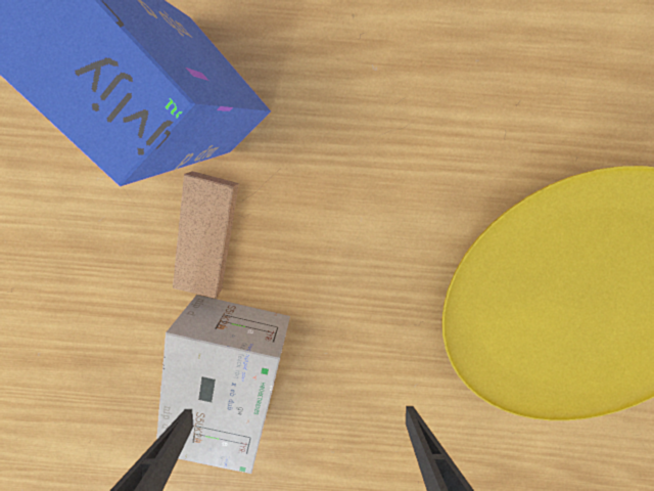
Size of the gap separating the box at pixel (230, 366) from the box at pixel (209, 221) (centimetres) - 0.8 centimetres
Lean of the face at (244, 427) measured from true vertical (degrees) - 90°
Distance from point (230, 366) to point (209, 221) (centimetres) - 9.2 centimetres
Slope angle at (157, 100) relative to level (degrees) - 0°
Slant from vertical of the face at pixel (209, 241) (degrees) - 90°
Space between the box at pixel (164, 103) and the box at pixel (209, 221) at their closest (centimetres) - 1.8 centimetres
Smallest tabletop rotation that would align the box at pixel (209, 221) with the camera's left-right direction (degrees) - 75°
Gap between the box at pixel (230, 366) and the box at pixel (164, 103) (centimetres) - 10.6 centimetres
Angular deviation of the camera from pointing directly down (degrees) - 21°
